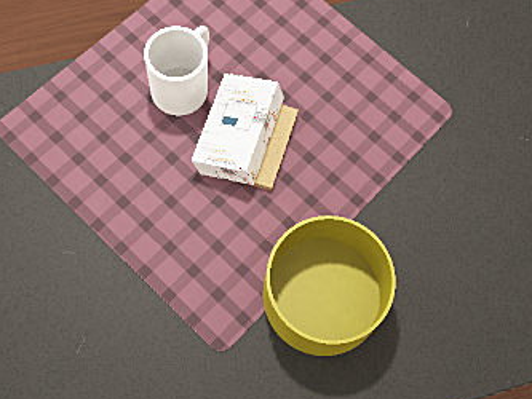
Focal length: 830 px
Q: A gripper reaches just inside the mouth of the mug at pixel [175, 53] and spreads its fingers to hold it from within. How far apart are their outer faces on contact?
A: 6.9 centimeters
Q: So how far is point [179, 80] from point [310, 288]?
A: 30.5 centimeters
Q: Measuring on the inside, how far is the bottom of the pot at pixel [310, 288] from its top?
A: 8.0 centimeters
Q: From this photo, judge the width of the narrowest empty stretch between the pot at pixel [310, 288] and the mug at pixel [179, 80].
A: 22.4 centimeters
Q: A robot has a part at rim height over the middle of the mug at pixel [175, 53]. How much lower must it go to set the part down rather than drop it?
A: 10.0 centimeters
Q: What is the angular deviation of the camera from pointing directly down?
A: 19°
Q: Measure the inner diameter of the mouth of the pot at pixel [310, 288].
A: 14.2 centimeters
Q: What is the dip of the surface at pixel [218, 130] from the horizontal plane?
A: 16°
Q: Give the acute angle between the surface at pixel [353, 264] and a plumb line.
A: 89°
